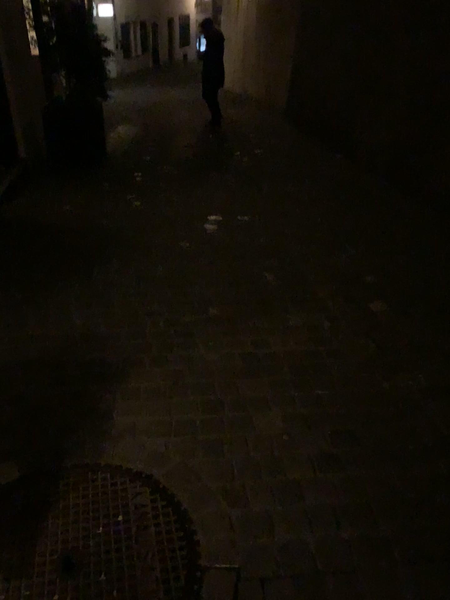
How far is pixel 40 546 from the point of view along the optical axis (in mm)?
1424

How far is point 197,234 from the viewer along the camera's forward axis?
3.72 metres

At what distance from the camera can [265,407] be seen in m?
1.98

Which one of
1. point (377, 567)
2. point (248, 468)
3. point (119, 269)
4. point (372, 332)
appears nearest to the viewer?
point (377, 567)

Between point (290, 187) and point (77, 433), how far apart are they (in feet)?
11.5

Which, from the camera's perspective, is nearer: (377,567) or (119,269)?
(377,567)

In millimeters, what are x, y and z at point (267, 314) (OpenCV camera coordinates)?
(230, 110, 2658)

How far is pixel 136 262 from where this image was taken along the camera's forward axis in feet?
10.5

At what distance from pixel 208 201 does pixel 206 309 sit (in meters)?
1.96

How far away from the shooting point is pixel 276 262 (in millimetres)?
3289

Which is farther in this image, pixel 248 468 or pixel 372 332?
pixel 372 332

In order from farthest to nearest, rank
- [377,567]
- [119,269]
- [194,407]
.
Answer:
[119,269] → [194,407] → [377,567]

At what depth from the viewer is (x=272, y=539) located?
4.82ft

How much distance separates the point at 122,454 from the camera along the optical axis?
174 cm

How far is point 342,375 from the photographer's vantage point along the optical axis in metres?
2.19

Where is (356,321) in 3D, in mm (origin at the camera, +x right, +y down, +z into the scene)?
(695, 145, 2617)

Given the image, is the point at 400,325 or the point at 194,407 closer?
the point at 194,407

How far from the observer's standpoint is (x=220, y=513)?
5.06ft

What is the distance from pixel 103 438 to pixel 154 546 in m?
0.48

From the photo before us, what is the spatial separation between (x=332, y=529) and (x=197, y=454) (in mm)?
514

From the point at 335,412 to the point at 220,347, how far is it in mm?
636

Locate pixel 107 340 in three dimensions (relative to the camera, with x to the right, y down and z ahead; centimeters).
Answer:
(-55, 22, 237)

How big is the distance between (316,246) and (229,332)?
138 centimetres
